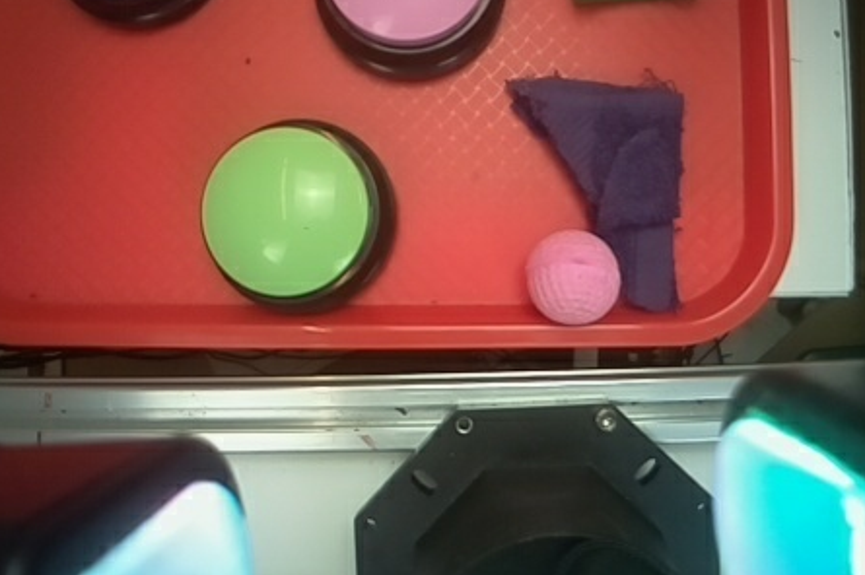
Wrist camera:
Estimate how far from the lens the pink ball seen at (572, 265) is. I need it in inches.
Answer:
10.4 inches
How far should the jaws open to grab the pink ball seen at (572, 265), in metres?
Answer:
0.038 metres
